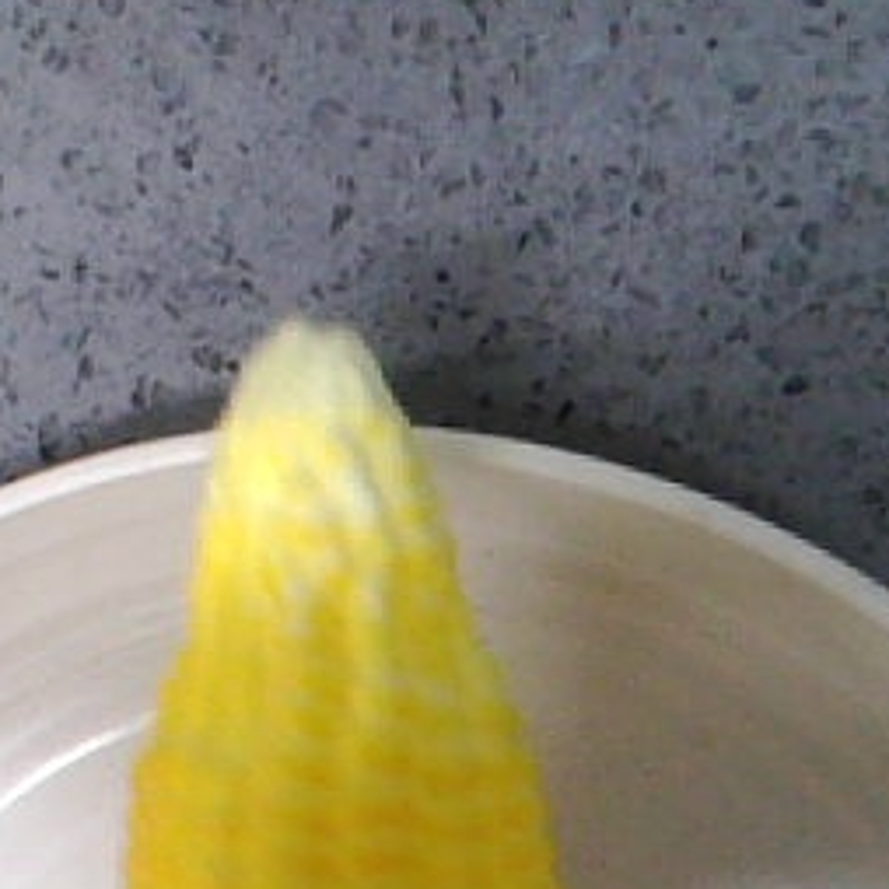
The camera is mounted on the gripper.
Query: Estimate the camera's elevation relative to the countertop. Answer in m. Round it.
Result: 0.21
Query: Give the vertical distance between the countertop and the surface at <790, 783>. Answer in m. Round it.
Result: 0.02
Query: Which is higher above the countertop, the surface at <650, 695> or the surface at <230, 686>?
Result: surface at <230, 686>
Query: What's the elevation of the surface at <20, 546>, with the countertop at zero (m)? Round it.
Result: 0.03
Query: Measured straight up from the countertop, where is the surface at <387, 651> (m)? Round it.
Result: 0.07
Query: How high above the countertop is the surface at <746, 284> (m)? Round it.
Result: 0.00
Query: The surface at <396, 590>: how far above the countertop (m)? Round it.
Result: 0.07
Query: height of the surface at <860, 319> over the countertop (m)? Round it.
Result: 0.00
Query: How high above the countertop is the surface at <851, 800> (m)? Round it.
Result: 0.02
